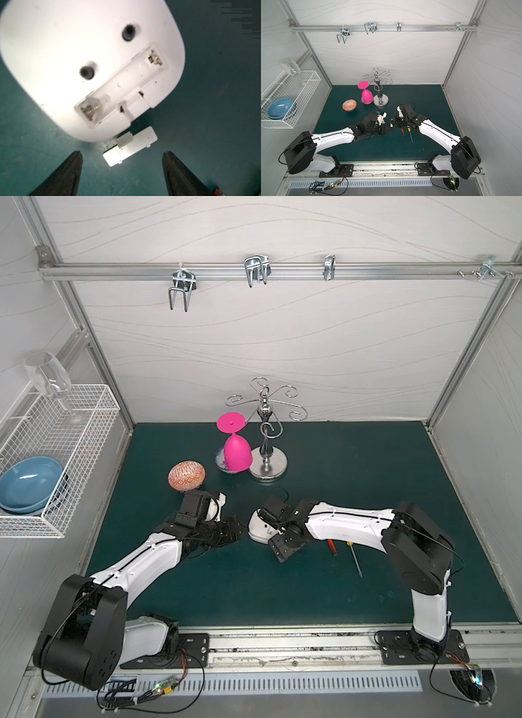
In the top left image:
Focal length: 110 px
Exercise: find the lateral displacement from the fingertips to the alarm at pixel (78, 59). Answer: left: 2.7 cm
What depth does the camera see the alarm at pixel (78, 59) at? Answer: 7.3 cm
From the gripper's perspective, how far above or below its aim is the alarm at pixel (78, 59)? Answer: up: 7.6 cm
